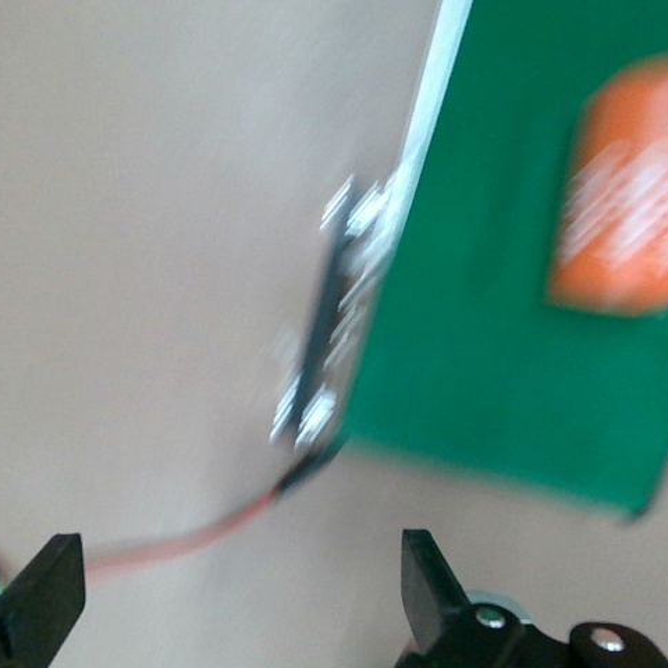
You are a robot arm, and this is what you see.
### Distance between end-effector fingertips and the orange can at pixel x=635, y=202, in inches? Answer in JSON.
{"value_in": 7.9}

